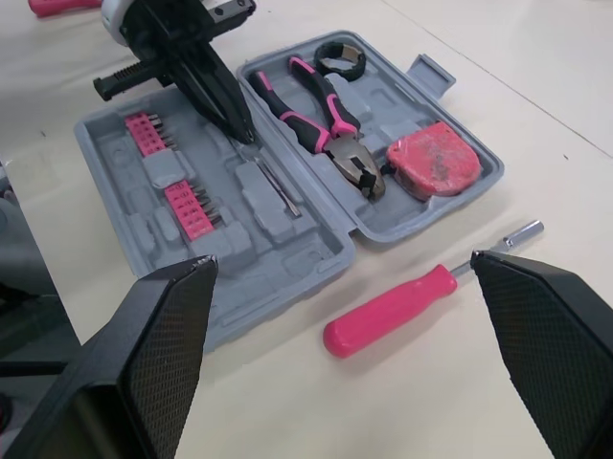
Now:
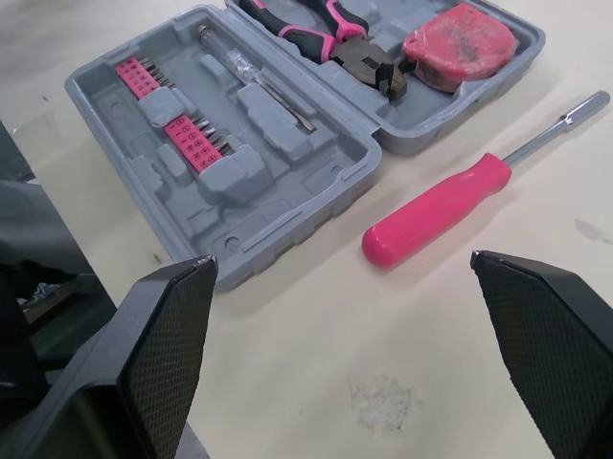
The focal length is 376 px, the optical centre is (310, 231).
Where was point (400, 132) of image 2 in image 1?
[373, 235]
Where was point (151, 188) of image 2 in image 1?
[143, 247]
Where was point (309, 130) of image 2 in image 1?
[295, 215]
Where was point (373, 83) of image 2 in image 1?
[356, 182]
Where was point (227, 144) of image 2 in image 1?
[219, 216]
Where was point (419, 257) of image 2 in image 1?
[373, 351]
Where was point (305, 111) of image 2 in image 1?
[293, 197]
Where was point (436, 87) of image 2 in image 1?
[410, 193]
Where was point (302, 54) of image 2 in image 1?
[298, 142]
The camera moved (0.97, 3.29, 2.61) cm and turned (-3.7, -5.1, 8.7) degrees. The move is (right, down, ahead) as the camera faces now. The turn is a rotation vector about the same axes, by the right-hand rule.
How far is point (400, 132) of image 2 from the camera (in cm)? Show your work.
In image 1: (373, 235)
Lens distortion: small
With the camera's turn undone = (373, 235) rotated by (3.7, 5.1, -8.7) degrees = (406, 198)
Shift in y = 198 - 132 = 66 px
Pixels from centre = 198 - 231 = -33 px
Depth = (focal length * move down - pixels from centre * move ahead) / shift = (376 * 3.29 - (-33) * 2.61) / 66 = (1237.04 - (-86.13)) / 66 = 1323.17 / 66 = 20.0 cm
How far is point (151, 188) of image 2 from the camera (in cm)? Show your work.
In image 1: (143, 247)
Lens distortion: small
With the camera's turn undone = (143, 247) rotated by (3.7, 5.1, -8.7) degrees = (184, 244)
Shift in y = 244 - 188 = 56 px
Pixels from centre = 244 - 231 = 13 px
Depth = (focal length * move down - pixels from centre * move ahead) / shift = (376 * 3.29 - 13 * 2.61) / 56 = (1237.04 - 33.93) / 56 = 1203.11 / 56 = 21.5 cm
